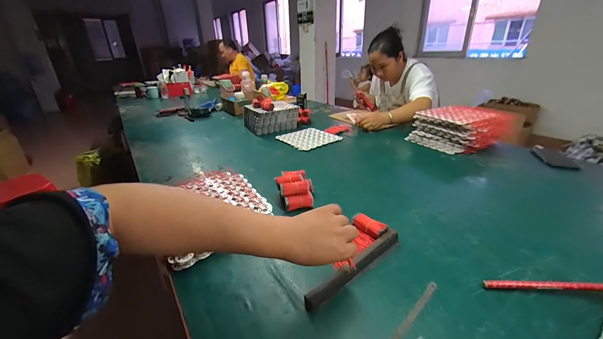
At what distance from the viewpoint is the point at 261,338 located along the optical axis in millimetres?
362

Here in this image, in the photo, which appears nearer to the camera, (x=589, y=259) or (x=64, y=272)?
(x=64, y=272)

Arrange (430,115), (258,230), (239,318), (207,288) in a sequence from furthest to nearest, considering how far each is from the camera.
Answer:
(430,115)
(207,288)
(239,318)
(258,230)

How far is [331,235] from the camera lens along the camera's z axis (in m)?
0.361

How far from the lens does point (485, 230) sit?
0.560 m

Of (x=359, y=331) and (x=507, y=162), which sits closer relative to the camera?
(x=359, y=331)

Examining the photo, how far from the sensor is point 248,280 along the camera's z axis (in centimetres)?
44.6

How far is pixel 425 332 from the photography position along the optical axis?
36.1 cm

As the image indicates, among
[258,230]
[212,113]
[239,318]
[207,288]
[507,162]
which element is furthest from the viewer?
[212,113]

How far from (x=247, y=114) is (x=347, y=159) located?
59.9cm

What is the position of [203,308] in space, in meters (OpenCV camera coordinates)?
(-0.153, 0.217, 0.408)

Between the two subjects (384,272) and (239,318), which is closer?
(239,318)

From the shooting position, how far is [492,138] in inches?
37.82

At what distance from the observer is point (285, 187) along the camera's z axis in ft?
2.086

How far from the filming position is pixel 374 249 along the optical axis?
482 millimetres

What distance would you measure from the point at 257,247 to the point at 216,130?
1189mm

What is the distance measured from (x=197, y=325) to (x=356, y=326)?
23.4cm

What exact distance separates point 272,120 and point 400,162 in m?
0.606

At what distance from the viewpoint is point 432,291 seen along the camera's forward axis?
418 millimetres

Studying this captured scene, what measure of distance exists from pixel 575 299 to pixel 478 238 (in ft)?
0.525

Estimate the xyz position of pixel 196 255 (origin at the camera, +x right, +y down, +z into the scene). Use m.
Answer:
(-0.199, 0.165, 0.496)

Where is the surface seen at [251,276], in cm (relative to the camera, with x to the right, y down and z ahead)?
(-8.6, 18.6, 45.4)

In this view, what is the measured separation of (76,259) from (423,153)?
3.449ft
